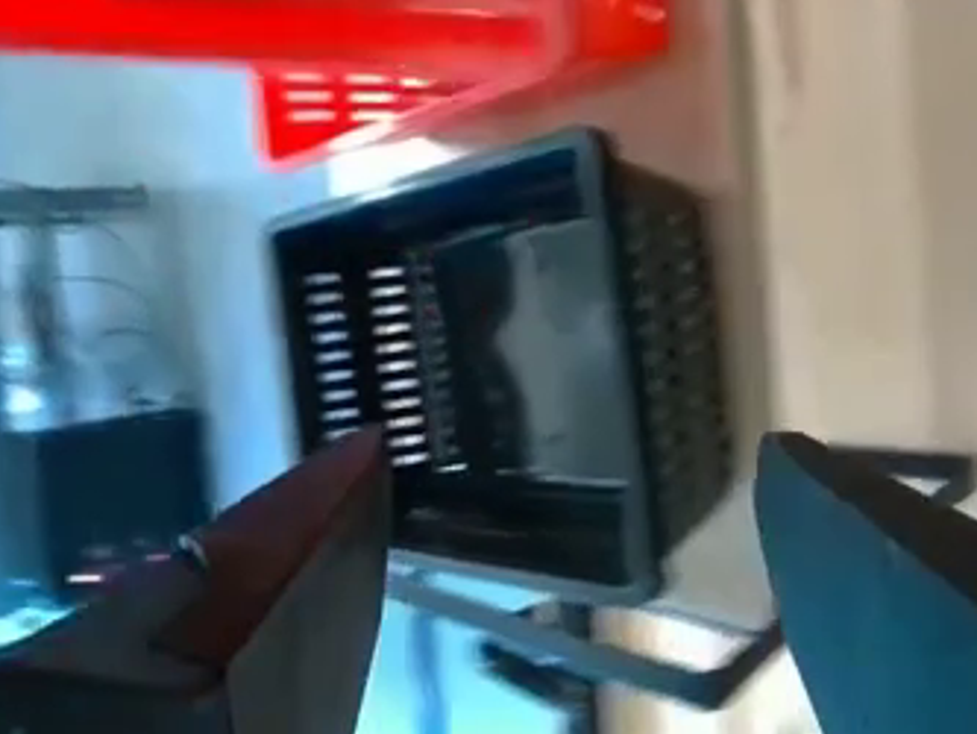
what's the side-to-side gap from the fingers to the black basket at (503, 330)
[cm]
left: 1.2 centimeters
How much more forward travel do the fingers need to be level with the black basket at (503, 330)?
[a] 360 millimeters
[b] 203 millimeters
[b] 203 millimeters
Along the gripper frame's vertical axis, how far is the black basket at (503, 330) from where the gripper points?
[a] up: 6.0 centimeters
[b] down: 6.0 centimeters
[b] down: 6.0 centimeters
